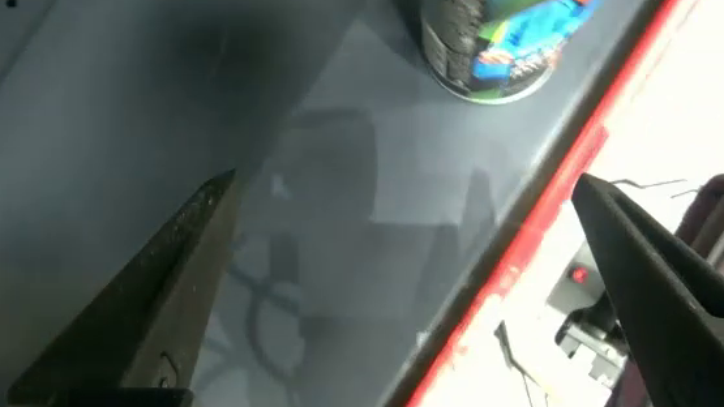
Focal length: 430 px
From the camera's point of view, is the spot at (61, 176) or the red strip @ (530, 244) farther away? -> The spot at (61, 176), I'd say.
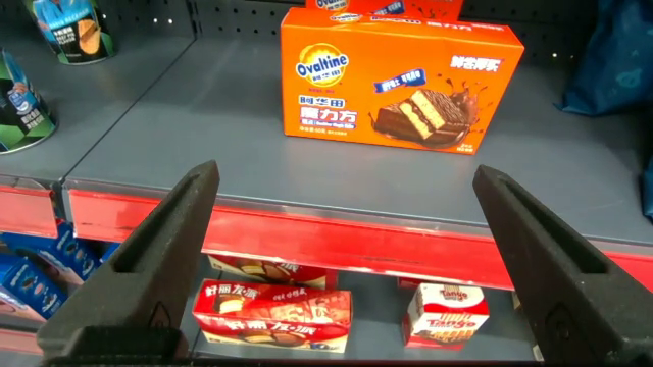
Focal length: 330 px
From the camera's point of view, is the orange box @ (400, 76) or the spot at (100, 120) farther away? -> The spot at (100, 120), I'd say.
